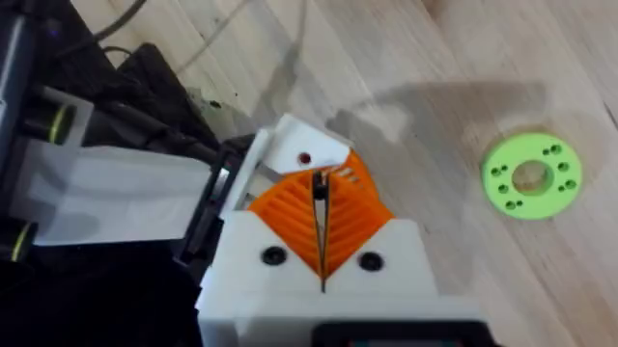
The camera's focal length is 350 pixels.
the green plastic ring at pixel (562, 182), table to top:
2.1 centimeters
